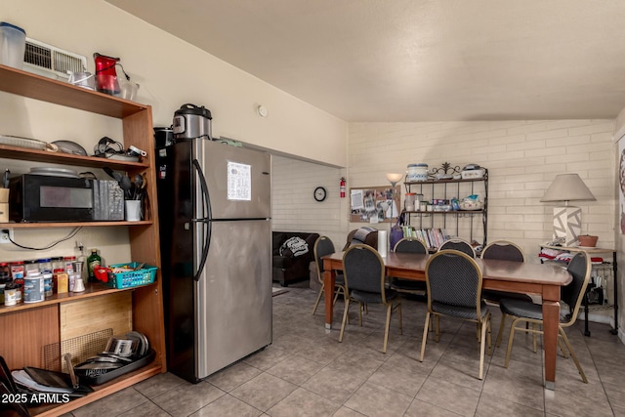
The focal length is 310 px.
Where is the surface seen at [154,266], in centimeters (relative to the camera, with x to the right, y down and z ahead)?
(-119, 43, 236)

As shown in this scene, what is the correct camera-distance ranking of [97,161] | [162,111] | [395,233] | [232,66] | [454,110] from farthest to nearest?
1. [395,233]
2. [454,110]
3. [232,66]
4. [162,111]
5. [97,161]

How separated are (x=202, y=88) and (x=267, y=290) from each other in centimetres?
200

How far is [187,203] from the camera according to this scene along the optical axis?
7.47ft

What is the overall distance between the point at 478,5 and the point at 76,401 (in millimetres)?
3402

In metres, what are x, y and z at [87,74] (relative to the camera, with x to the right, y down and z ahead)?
(-1.48, -0.88, 2.06)

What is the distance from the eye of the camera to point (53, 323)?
6.97 feet

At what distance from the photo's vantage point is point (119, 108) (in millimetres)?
2293

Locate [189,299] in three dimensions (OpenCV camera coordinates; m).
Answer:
(-0.89, 0.66, 2.28)

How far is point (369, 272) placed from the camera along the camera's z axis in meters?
2.89

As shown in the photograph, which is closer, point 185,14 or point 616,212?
point 185,14

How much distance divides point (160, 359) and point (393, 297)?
2.02 meters

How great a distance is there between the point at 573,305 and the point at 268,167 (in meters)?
2.64

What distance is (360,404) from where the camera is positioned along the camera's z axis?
6.68ft

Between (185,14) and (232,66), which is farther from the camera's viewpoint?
(232,66)

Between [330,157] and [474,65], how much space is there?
2.71 meters

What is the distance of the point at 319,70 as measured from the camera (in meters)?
3.20

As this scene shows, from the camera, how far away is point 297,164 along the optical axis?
6.25 m

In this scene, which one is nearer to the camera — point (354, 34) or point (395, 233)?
point (354, 34)

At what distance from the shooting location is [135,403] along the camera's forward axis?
203 cm

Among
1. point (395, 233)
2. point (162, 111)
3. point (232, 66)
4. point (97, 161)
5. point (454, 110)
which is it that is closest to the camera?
point (97, 161)

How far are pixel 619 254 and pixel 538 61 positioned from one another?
92.8 inches

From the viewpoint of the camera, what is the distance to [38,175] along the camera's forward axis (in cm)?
183
